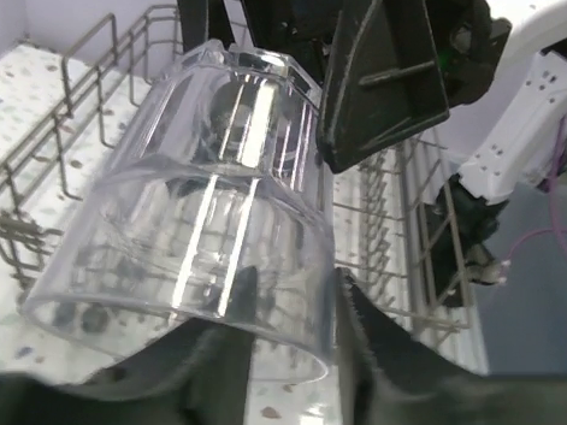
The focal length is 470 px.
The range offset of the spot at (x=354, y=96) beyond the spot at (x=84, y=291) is 5.1 cm.
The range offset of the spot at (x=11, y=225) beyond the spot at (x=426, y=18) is 22.7 cm.
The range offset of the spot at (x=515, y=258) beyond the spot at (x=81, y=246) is 63.2 cm.
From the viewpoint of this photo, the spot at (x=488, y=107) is 85.3 cm away.
